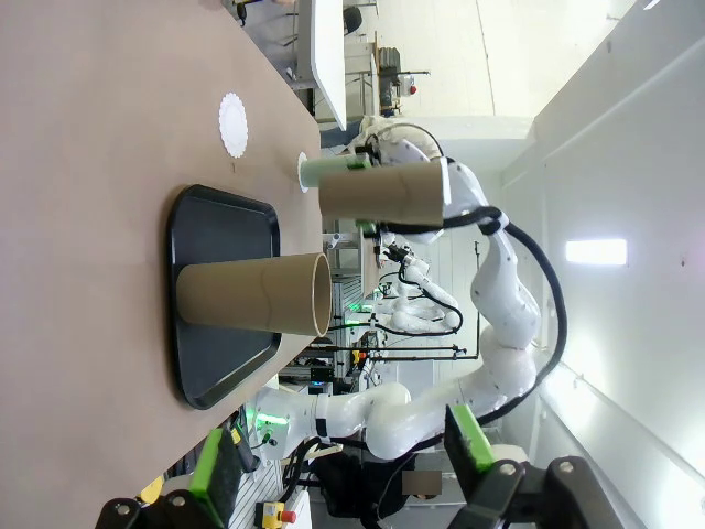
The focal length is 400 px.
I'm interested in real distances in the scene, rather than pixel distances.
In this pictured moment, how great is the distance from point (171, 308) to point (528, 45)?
180.24 inches

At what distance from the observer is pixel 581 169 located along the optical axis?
2.956m

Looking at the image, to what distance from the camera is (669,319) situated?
1.826 meters

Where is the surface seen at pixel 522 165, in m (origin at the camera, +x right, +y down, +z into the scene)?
(2.043, -1.233, 4.194)

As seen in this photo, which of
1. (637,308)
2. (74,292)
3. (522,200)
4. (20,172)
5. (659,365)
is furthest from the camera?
(522,200)

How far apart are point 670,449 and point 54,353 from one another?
2.718 meters

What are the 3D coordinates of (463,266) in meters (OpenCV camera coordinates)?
(1.378, -0.080, 4.544)

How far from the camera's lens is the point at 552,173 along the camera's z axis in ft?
11.768

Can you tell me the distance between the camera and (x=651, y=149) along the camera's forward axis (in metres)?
1.960

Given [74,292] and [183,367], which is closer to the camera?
[74,292]

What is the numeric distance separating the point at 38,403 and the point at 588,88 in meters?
3.681

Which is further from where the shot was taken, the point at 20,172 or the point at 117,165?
the point at 117,165

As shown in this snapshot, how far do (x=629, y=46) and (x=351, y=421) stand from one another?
9.738 ft

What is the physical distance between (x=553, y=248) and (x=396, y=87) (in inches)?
92.06

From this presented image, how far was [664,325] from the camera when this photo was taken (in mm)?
1863

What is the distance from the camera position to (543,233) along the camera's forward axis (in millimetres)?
3791

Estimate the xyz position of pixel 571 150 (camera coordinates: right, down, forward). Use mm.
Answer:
(2049, -1112, 3119)

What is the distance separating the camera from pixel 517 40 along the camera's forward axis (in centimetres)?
356.4

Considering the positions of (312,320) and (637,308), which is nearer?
(312,320)

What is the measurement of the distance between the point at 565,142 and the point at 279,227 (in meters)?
3.453

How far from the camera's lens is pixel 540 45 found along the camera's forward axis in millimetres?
3511

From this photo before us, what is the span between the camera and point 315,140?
1.061m

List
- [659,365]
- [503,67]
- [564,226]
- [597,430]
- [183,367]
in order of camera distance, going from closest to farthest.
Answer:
[183,367], [659,365], [597,430], [564,226], [503,67]
